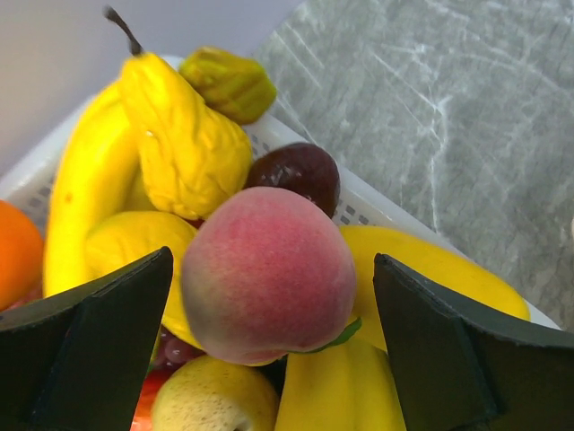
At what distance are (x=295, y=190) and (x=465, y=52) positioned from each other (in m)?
0.30

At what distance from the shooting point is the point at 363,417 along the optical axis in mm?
179

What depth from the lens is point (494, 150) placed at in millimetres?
327

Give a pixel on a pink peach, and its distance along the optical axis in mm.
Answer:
(269, 274), 117 mm

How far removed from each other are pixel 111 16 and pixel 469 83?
12.72 inches

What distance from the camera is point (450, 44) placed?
36.3 cm

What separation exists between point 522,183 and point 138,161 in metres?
0.32

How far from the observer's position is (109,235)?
16.5 cm

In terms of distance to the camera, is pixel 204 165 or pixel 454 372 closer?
pixel 454 372

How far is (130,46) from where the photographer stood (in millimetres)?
251

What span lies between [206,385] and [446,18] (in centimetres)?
41.6

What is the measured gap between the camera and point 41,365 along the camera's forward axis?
0.07 meters

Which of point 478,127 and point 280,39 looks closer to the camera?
point 478,127

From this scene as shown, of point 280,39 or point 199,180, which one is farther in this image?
point 280,39

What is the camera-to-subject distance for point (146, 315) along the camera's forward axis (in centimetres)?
12.3

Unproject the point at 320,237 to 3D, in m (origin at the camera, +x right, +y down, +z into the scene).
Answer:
(0.013, 0.007, 0.127)

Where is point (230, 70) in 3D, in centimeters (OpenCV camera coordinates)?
(-2.9, -7.7, 18.4)

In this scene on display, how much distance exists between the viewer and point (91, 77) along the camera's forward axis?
251 mm
